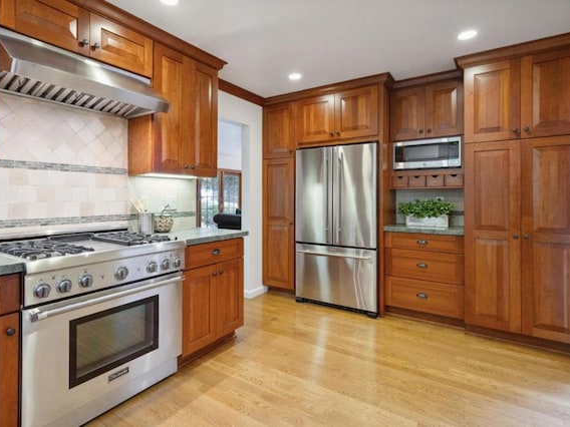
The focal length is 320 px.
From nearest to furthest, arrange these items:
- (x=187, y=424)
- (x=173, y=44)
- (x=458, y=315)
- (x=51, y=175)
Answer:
(x=187, y=424), (x=51, y=175), (x=173, y=44), (x=458, y=315)

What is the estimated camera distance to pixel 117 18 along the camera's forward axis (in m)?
2.11

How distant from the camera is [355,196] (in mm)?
3475

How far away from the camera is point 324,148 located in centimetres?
368

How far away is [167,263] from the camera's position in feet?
6.86

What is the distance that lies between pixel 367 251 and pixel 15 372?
9.51 feet

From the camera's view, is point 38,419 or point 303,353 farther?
point 303,353

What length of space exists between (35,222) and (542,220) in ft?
12.2

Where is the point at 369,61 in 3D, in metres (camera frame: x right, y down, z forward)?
(0.79, -1.41, 3.01)

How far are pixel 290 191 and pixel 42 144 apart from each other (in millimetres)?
2544

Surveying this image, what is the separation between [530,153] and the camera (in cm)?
269

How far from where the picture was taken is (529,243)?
2704mm

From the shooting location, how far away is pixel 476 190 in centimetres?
292

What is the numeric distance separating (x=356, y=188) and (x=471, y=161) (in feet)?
3.52

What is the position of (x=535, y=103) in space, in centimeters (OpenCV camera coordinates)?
(205, -90, 268)

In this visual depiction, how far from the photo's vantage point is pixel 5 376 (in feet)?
4.54

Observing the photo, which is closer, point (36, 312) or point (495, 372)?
point (36, 312)

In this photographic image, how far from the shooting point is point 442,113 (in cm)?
336

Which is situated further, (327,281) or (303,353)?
(327,281)

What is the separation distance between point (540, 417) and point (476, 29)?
2603 mm

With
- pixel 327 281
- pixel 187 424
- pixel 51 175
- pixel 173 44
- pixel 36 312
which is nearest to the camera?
pixel 36 312

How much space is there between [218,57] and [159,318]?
2.23 m

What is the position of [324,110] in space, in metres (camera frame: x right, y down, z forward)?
(0.46, -1.19, 3.73)
